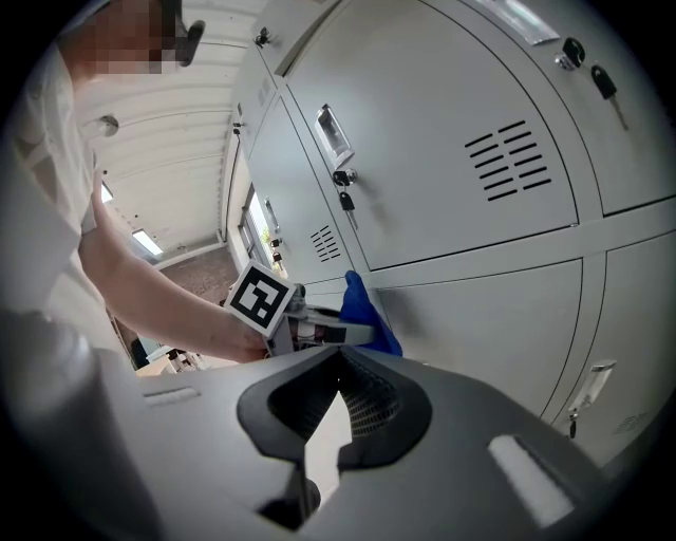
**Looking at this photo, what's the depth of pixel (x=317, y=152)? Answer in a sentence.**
The picture puts pixel (x=317, y=152) at a depth of 22.8cm.

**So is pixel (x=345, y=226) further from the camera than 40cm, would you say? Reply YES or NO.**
NO

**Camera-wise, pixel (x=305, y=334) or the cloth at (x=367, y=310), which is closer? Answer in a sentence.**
Between pixel (x=305, y=334) and the cloth at (x=367, y=310), the one more in the foreground is pixel (x=305, y=334).

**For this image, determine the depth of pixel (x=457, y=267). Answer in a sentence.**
Relative to the camera, pixel (x=457, y=267) sits at a depth of 15.2cm.

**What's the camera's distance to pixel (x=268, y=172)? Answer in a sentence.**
The depth of pixel (x=268, y=172) is 35.7cm.

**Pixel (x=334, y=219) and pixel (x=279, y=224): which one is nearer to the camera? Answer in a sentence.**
Weighing pixel (x=334, y=219) against pixel (x=279, y=224) for camera distance, the nearer is pixel (x=334, y=219).

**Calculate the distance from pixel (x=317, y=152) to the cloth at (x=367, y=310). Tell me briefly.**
Straight-line distance, pixel (x=317, y=152) to the cloth at (x=367, y=310): 25.8cm.

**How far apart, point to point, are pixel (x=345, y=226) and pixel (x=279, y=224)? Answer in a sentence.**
distance from pixel (x=345, y=226) to pixel (x=279, y=224) is roughly 24.1cm

